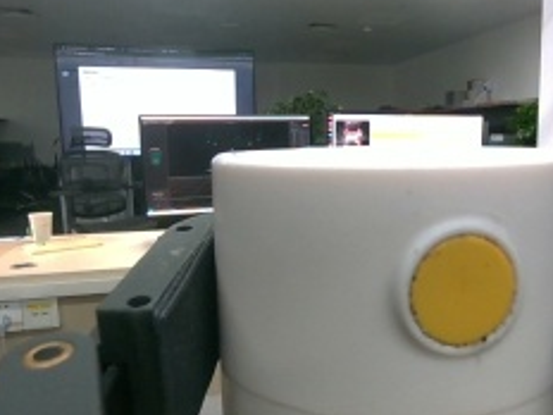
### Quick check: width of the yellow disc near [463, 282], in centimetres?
1.3 cm

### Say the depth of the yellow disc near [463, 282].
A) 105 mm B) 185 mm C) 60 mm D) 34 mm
C

